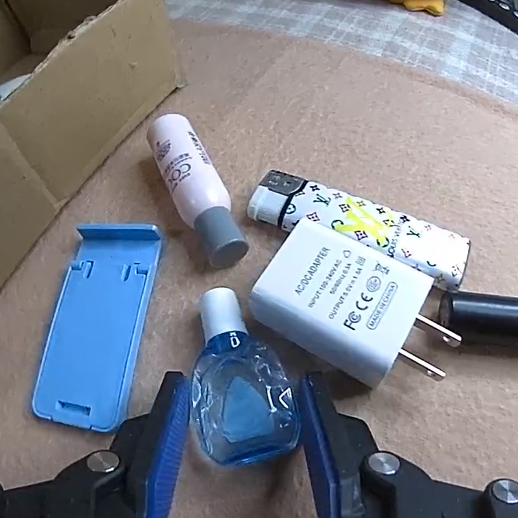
Cropping away the lower part of the picture bit by bit, which of the blue bottle at (245, 418) or the black cylinder at (493, 320) is the last to remain?
a: the black cylinder b: the blue bottle
a
If you spun the picture half a turn, which of the blue bottle at (245, 418) or the black cylinder at (493, 320) would sit higher in the frame?
a: the black cylinder b: the blue bottle
b
From the camera's angle, does the black cylinder at (493, 320) head right if it's pushed at the blue bottle at (245, 418)?
a: no b: yes
a
In a right-to-left scan of the image, is the black cylinder at (493, 320) met after or before the midpoint?
a: before b: after
a
